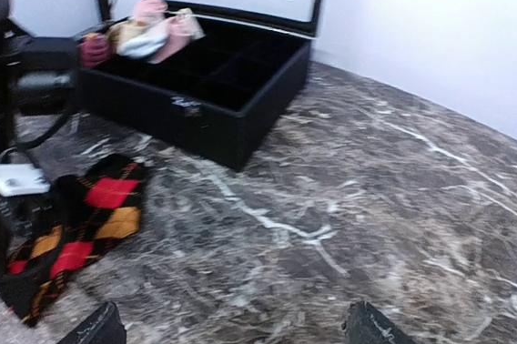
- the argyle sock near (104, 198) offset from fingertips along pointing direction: 17.6 centimetres.
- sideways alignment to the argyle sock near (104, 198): Left by 12.6 centimetres.
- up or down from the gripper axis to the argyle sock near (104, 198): Down.
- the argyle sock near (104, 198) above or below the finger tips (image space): Above.
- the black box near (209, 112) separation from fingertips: 23.6 centimetres.
